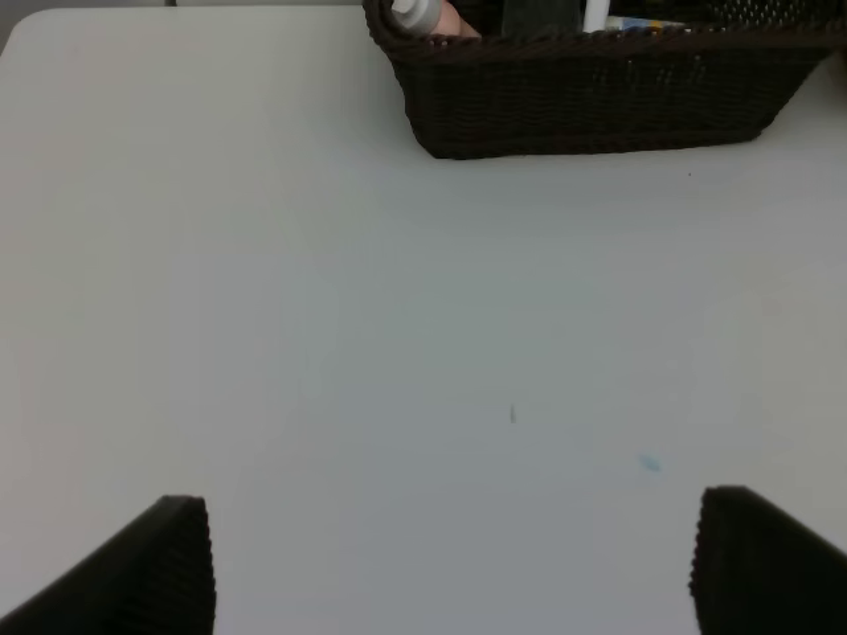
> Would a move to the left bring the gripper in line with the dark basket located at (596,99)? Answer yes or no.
No.
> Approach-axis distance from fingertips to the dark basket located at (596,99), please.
37.7 cm.
